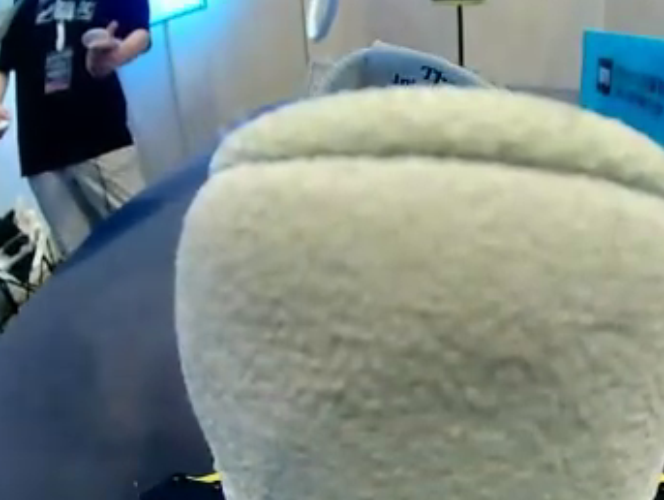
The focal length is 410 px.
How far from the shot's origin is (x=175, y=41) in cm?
175.6

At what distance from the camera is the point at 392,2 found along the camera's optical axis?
1.48m

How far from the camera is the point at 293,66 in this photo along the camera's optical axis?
6.215 feet

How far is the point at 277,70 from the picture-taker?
1.90 metres

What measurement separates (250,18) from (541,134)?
82.98 inches

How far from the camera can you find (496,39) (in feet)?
4.56

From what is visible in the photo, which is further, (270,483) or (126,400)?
(126,400)

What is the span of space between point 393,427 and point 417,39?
1742 mm

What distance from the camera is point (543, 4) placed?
1.29 metres

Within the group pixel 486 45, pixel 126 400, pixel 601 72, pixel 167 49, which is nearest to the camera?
pixel 126 400

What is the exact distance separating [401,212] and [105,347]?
24.6 centimetres

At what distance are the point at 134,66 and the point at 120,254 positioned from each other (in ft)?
6.26

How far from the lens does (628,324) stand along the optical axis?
3.5 cm

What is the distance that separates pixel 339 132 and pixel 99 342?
0.823 ft

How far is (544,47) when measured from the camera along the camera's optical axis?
1.38 meters

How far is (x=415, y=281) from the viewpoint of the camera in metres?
0.04

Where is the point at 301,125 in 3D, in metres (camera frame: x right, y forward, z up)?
(-0.004, 0.046, 0.014)

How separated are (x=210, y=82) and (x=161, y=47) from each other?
13.33 inches

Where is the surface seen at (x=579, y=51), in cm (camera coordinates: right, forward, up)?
(97.9, 137.6, 91.2)

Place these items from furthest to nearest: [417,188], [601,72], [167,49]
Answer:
[167,49] → [601,72] → [417,188]

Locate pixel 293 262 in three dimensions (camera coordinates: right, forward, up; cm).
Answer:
(-0.4, 4.3, -0.1)

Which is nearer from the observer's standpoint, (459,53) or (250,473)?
(250,473)
